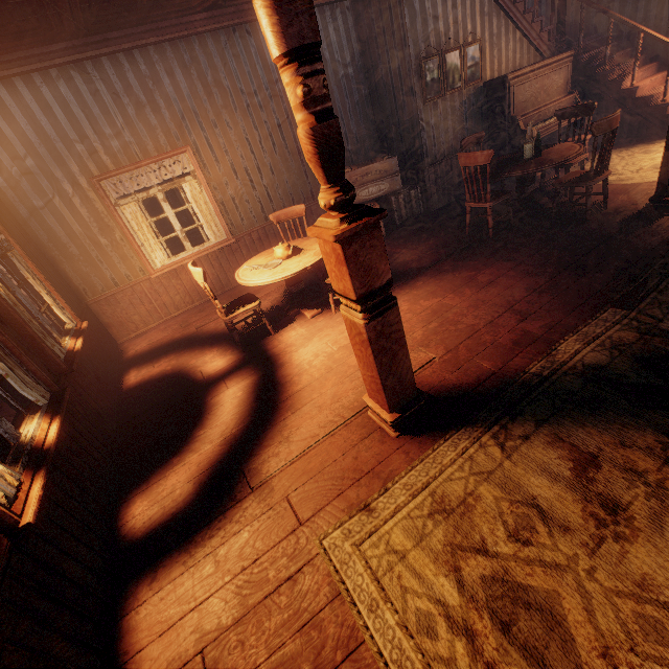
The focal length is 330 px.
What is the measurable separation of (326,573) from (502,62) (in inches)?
347

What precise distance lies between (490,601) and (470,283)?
3.30 m

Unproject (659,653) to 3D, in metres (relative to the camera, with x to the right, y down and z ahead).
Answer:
(1.31, 1.29, 1.35)

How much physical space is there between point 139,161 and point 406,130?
4749mm

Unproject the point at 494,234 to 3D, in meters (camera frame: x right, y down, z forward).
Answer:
(2.45, -1.52, 5.10)

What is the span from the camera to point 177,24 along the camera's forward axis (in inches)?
193

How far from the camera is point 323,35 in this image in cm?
597

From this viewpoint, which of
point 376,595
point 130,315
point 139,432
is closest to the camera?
point 376,595

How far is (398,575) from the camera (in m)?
1.83

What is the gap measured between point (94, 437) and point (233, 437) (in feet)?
4.56

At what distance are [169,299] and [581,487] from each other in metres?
6.31

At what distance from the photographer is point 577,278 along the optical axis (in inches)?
141

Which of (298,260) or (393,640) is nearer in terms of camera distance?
(393,640)

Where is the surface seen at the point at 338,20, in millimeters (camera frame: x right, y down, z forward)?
(66, -5645, 6012)

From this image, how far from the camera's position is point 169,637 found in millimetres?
1937

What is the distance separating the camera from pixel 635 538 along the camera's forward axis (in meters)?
1.66

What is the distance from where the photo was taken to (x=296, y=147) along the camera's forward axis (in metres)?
6.39

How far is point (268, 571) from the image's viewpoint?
207 centimetres

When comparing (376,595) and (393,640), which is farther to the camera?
(376,595)

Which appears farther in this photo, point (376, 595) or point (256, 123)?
point (256, 123)

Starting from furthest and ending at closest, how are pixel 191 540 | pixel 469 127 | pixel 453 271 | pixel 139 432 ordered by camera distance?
1. pixel 469 127
2. pixel 453 271
3. pixel 139 432
4. pixel 191 540

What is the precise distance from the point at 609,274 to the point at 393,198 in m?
3.93

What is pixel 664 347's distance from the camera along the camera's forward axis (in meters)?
2.51
